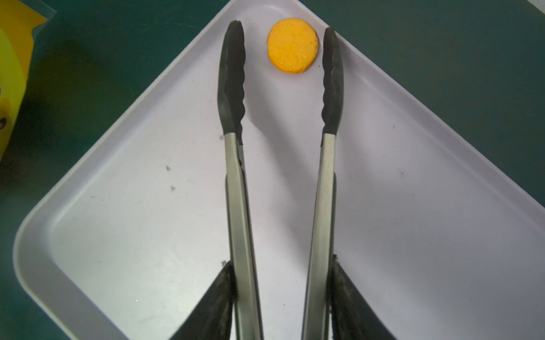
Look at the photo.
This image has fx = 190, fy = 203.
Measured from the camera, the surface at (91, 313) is 13 centimetres away.
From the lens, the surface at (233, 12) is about 16 centimetres away.
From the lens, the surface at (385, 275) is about 15 centimetres away.
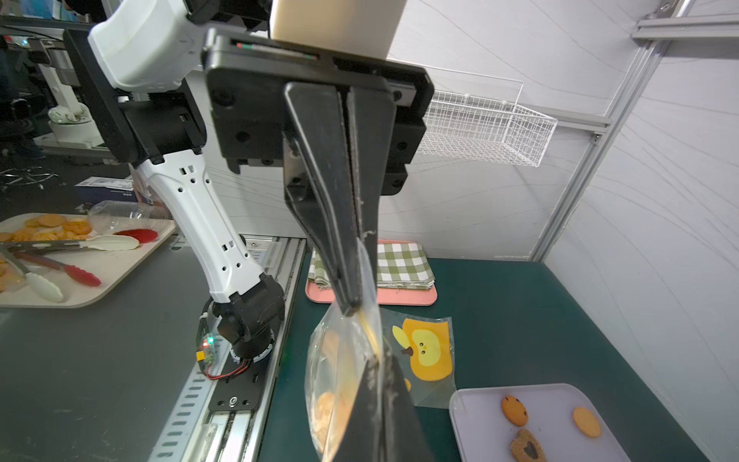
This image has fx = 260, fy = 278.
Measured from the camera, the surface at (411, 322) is 57 centimetres away.
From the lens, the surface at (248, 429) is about 37 centimetres away.
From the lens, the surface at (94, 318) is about 46 centimetres away.
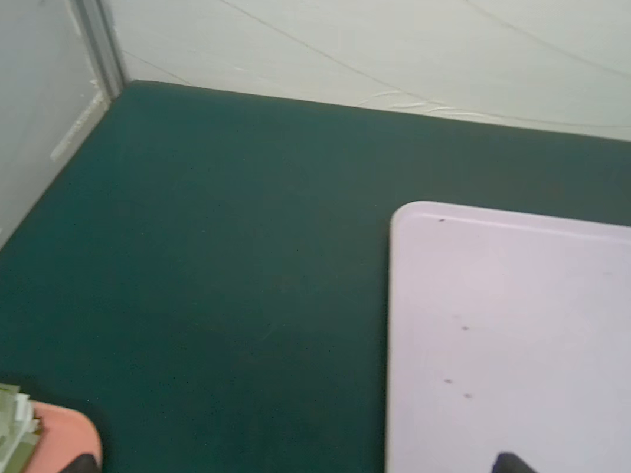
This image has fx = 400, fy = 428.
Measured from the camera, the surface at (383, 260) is 35 centimetres away.
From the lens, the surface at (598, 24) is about 42 centimetres away.
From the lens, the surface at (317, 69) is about 47 centimetres away.
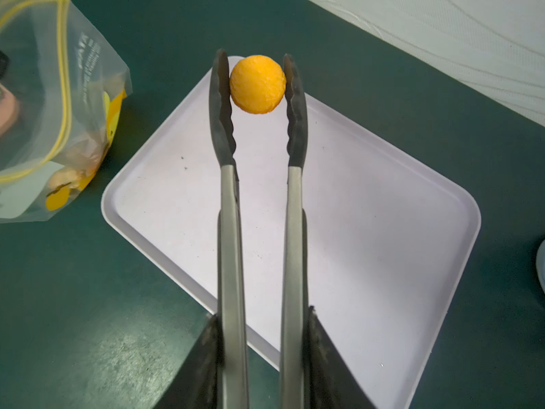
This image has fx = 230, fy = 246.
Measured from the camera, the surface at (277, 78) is 12 centimetres away.
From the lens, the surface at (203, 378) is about 6 centimetres away.
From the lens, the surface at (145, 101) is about 31 centimetres away.
